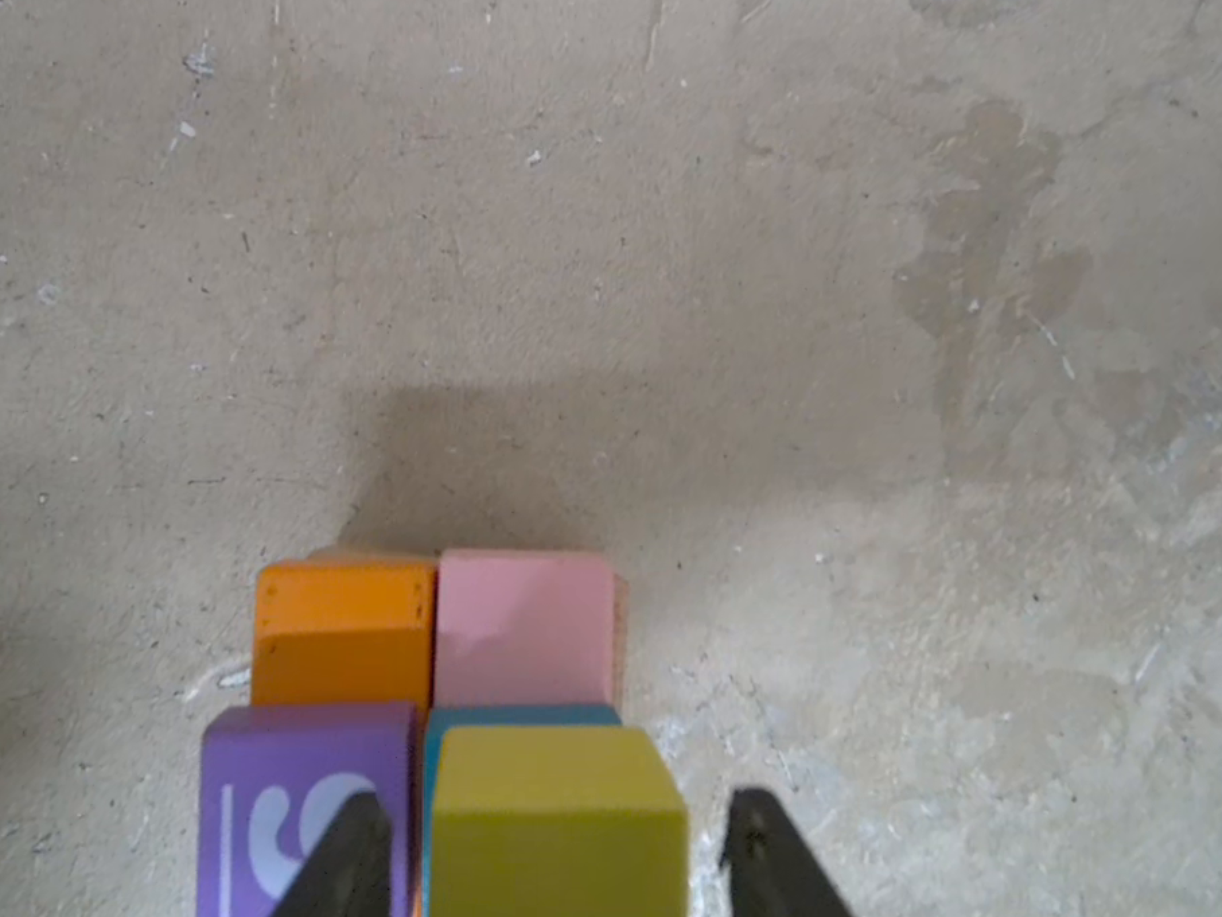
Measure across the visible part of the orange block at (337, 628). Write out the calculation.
True span ~ 2.9 cm
Edge pixels: (254, 627), (432, 630)
Span in pixels = sqrt((432 - 254)**2 + (630 - 627)**2) = 178 px
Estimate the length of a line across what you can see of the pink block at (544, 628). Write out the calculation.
True span ~ 3.0 cm
Edge pixels: (436, 628), (618, 628)
Span in pixels = 618 - 436 = 182 px
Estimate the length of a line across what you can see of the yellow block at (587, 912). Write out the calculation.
True span ~ 2.9 cm
Edge pixels: (431, 911), (685, 913)
Span in pixels = sqrt((685 - 431)**2 + (913 - 911)**2) = 254 px
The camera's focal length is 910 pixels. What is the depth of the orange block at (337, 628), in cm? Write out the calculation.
Depth = focal length * true span / span in pixels = 910 * 2.9 / 178 = 14.8 cm
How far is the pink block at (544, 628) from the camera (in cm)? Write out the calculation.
Depth = focal length * true span / span in pixels = 910 * 3.0 / 182 = 15.0 cm
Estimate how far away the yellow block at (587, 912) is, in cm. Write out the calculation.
Depth = focal length * true span / span in pixels = 910 * 2.9 / 254 = 10.4 cm
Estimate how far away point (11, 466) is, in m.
0.19
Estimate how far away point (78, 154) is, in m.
0.20
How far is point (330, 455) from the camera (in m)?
0.20
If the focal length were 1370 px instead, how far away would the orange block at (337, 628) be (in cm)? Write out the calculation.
Depth = focal length * true span / span in pixels = 1370 * 2.9 / 178 = 22.3 cm
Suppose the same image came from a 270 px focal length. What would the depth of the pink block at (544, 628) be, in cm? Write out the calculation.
Depth = focal length * true span / span in pixels = 270 * 3.0 / 182 = 4.5 cm
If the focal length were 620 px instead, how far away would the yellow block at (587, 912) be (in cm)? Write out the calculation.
Depth = focal length * true span / span in pixels = 620 * 2.9 / 254 = 7.1 cm
